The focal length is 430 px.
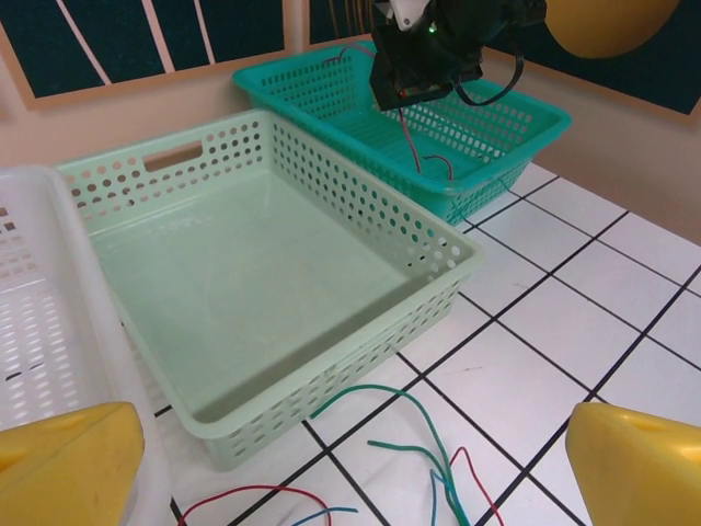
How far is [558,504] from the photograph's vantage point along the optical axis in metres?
0.29

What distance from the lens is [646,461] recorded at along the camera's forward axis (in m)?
0.07

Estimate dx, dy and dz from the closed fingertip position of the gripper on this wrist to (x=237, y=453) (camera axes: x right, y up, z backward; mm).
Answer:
(-73, -87, -184)

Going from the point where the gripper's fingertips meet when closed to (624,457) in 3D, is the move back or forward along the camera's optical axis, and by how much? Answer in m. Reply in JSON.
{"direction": "back", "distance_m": 0.017}

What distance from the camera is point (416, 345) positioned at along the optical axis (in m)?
0.38

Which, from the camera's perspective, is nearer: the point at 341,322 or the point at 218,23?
the point at 341,322

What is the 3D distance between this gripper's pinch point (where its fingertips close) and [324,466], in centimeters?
23.3

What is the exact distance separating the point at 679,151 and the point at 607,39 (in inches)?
6.62

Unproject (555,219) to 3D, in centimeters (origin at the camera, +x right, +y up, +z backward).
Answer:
(25.5, 5.6, -53.0)

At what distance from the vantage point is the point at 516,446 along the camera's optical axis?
31.7cm

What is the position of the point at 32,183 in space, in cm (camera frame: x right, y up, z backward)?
(-26.5, 6.9, -36.0)

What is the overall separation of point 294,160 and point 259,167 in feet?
0.20

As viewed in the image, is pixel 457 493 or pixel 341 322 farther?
pixel 341 322

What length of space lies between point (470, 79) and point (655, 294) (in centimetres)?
29.1

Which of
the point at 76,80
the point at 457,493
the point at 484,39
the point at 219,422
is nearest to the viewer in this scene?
the point at 219,422

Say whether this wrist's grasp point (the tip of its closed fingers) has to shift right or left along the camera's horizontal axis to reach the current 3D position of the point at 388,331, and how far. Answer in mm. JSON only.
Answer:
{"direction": "right", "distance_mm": 26}

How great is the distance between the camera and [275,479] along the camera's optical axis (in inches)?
11.49

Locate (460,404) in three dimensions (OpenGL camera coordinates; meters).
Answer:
(0.088, -0.110, -0.340)

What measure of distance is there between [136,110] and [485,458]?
51.7 cm

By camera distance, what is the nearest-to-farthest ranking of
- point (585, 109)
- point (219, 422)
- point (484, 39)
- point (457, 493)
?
point (219, 422) → point (457, 493) → point (484, 39) → point (585, 109)

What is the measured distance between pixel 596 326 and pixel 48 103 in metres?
0.60

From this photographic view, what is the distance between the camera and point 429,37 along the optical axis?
36.0cm

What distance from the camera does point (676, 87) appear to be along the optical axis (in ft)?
1.68

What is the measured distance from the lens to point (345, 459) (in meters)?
0.30

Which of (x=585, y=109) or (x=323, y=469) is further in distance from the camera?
(x=585, y=109)

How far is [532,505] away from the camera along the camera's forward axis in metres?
0.29

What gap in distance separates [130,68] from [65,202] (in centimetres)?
23.0
